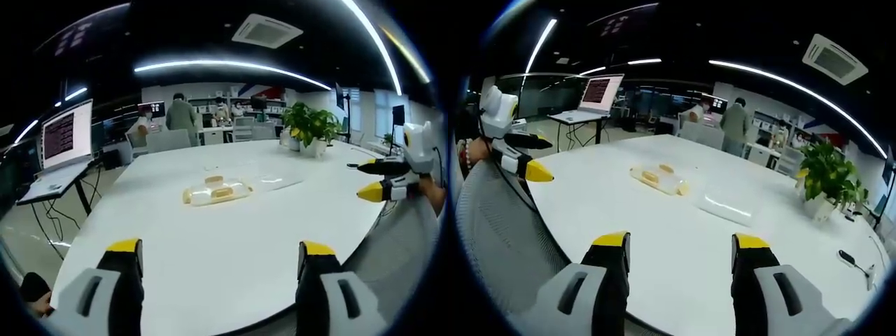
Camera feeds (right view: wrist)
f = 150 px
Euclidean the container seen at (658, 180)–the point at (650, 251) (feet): 0.8
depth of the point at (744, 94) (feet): 14.8
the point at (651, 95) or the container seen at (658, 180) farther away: point at (651, 95)
